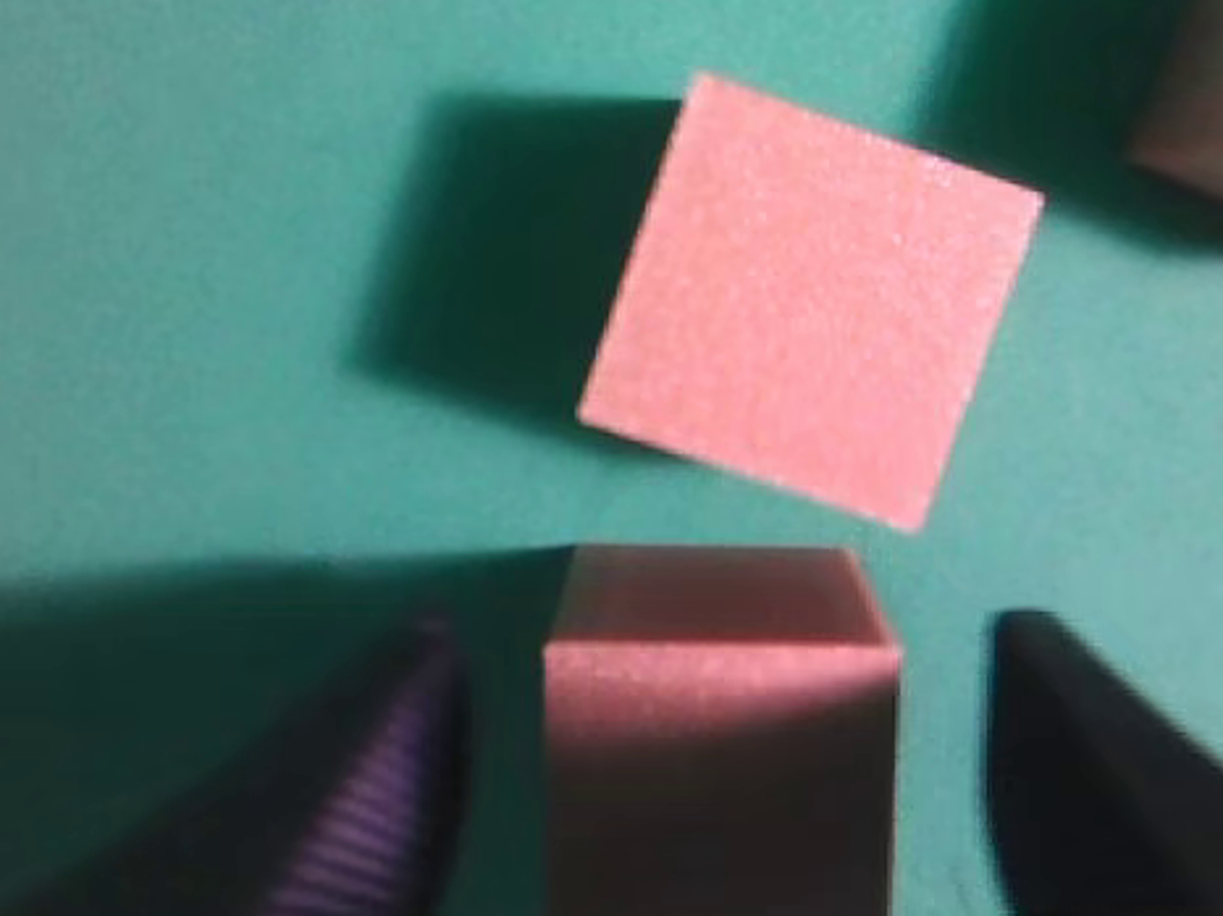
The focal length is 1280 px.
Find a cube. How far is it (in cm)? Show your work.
Pixel: (720, 681)
Edges: (547, 762), (893, 762)
Apparent size = 893 − 547 = 346 px
Real size ≈ 2.9 cm
Depth = focal length × real size / apparent size = 1280 × 2.9 / 346 = 10.7 cm
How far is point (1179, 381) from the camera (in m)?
0.138
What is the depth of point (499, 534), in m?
0.136
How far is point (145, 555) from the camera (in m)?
0.135
